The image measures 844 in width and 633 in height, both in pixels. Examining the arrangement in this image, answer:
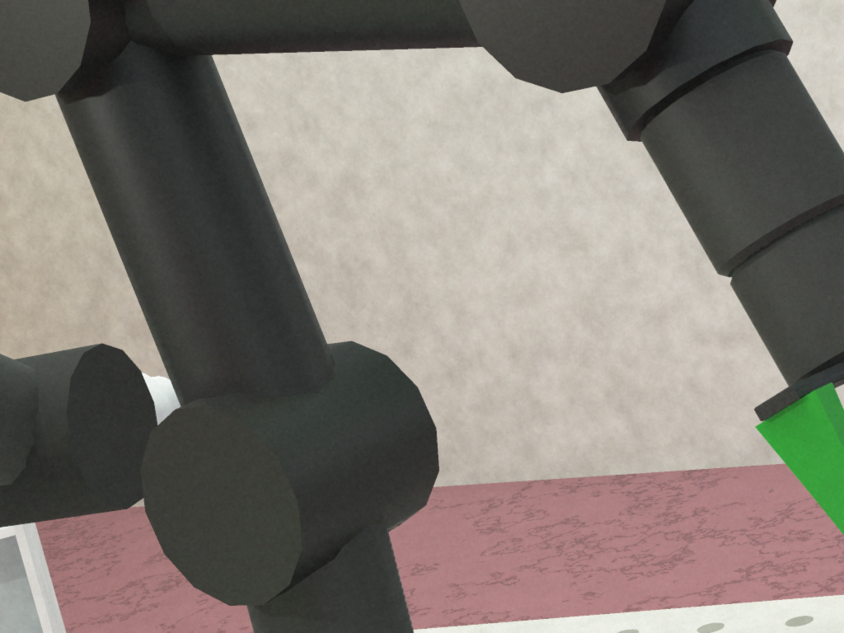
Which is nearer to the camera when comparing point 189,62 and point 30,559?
point 189,62

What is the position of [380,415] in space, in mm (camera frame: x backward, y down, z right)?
(-986, 48, -20)

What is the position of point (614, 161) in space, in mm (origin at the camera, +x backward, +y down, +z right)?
(-4153, -316, 391)

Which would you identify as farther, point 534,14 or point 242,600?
point 242,600

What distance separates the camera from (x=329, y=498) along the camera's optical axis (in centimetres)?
94.7

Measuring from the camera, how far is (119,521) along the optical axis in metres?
5.084

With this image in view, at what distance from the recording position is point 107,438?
1304mm

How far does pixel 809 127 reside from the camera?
80.0 cm

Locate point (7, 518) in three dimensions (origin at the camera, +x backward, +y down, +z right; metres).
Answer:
(-1.321, 0.131, -0.268)

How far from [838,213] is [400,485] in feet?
0.956

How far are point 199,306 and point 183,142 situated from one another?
3.04 inches

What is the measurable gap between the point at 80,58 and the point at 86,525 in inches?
169.17

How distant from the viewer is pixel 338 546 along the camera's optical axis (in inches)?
38.10

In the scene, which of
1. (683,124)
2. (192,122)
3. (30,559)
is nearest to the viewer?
(683,124)

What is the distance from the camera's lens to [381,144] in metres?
4.468

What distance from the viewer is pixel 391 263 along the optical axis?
4539 millimetres

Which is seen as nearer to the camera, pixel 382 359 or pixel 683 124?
pixel 683 124

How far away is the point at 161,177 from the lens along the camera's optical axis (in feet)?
3.139

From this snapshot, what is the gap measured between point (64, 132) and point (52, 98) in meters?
0.087

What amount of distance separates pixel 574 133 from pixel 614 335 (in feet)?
1.414

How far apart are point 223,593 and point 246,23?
0.271 meters

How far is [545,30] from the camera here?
2.668 feet

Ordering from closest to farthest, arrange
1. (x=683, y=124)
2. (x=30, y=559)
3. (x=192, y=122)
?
(x=683, y=124), (x=192, y=122), (x=30, y=559)
